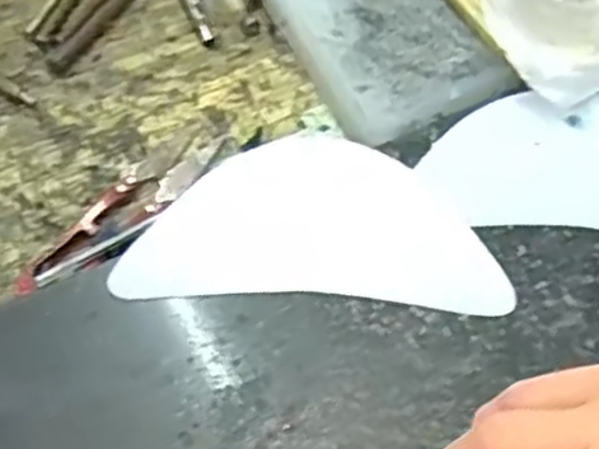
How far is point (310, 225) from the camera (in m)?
0.33
